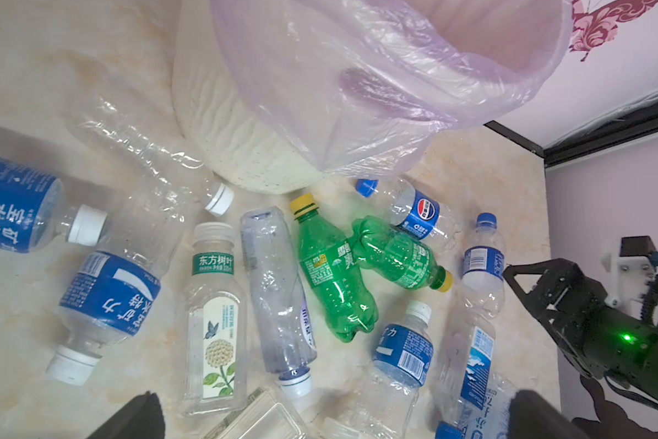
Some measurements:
Quick one: is the soda bottle at (324, 250) under 100 mm wide?
yes
Camera distance of the soda bottle at (324, 250)?
407 mm
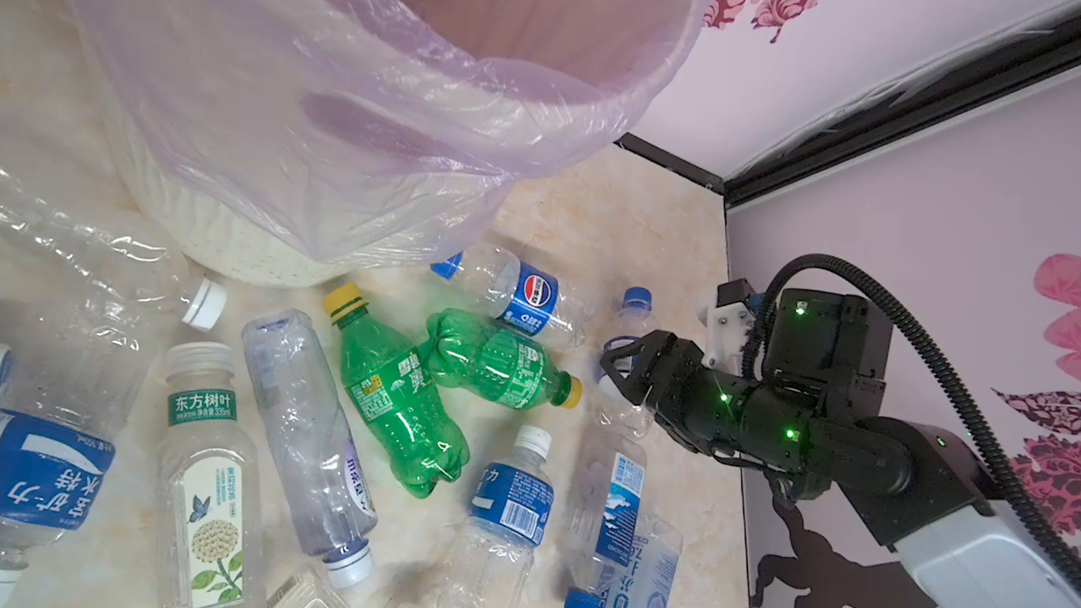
Camera distance of the soda bottle at (386, 382)?
386 mm
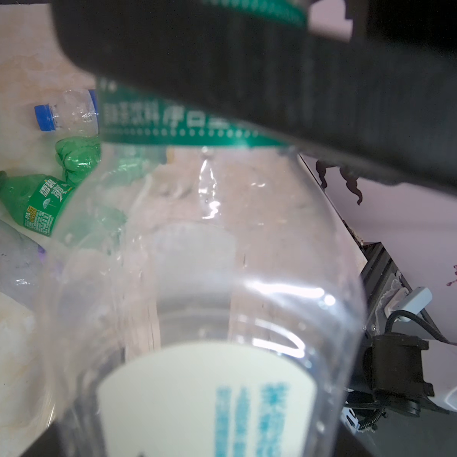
Camera distance of the green-white label at (49, 197)?
274 mm
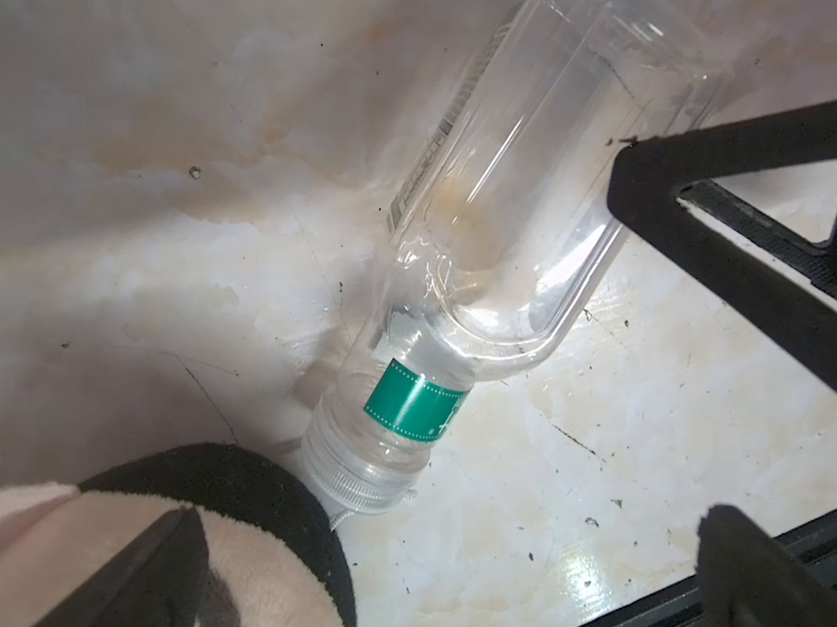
Camera distance of the green-white label at (414, 406)?
155 mm
